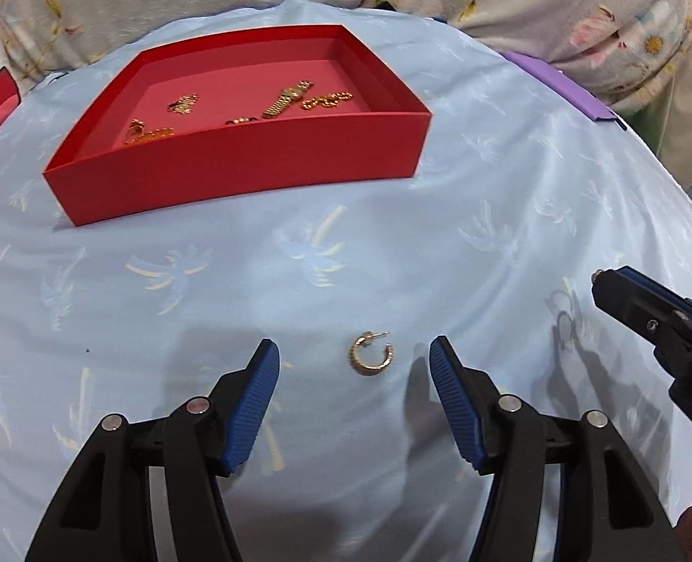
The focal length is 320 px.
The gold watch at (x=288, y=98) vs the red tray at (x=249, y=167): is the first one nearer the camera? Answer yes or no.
no
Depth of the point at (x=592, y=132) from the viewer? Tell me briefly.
Estimated at 331 mm.
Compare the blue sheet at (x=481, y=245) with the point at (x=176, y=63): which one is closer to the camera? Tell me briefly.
The blue sheet at (x=481, y=245).
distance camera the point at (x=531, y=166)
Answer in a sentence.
It's roughly 229 mm from the lens.
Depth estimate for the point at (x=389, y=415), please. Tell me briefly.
118 mm from the camera.
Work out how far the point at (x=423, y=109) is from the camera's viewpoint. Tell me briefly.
Roughly 164 mm.
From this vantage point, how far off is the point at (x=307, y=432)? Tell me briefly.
112 mm.
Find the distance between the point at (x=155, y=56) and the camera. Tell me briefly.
About 242 mm from the camera.
